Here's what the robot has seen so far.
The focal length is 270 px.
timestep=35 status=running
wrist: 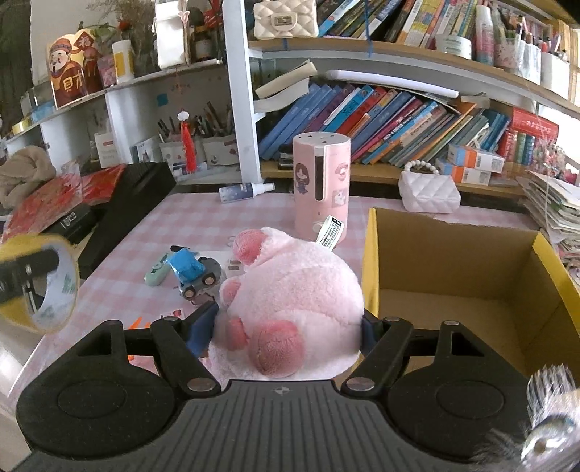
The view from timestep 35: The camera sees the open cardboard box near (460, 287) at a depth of 12.0 in.
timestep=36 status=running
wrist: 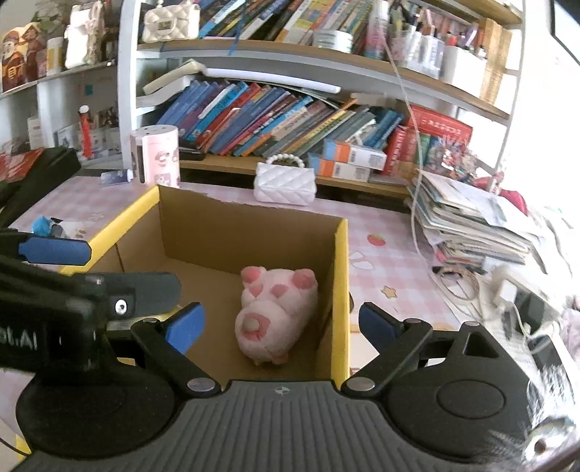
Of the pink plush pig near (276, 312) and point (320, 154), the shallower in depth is the pink plush pig near (276, 312).
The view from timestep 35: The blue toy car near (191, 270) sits 12.3 in from the camera.
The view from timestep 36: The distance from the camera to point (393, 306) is 14.2 in.
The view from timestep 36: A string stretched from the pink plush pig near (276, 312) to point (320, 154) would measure 18.9 in.
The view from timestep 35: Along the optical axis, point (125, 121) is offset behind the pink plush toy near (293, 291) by 22.3 in.
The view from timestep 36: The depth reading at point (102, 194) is 20.6 in.
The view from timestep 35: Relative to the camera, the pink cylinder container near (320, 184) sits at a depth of 14.2 in.
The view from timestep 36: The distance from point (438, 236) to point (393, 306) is 7.7 in.
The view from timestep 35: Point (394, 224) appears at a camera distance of 11.4 in.
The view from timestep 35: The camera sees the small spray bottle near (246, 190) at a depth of 22.3 in.
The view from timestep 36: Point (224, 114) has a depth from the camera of 23.6 in.
